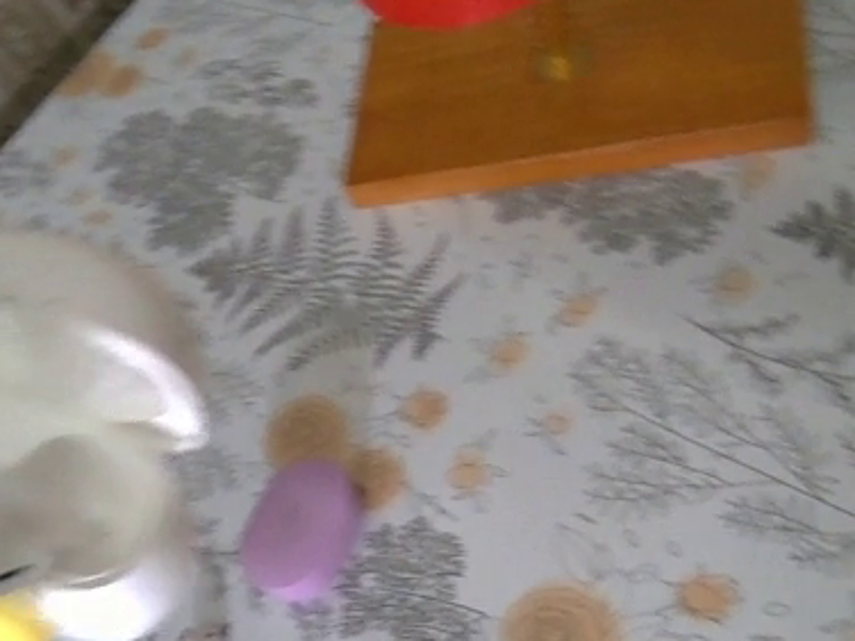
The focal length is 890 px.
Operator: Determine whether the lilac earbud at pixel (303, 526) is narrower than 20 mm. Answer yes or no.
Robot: no
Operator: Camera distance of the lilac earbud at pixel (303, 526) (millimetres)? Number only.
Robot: 362
